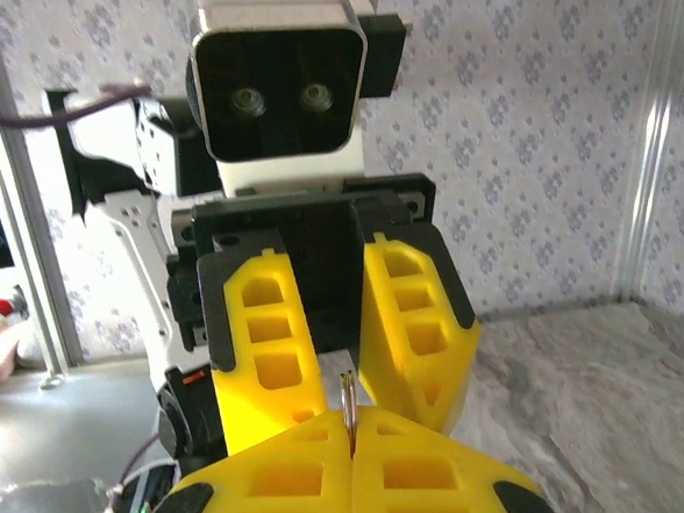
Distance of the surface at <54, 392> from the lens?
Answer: Roughly 65.1 centimetres
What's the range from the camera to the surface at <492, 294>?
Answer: Roughly 85.0 centimetres
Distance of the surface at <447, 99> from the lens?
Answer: Roughly 71.6 centimetres
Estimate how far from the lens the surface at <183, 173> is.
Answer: Roughly 25.5 centimetres
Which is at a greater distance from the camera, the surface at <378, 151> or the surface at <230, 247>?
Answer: The surface at <378, 151>
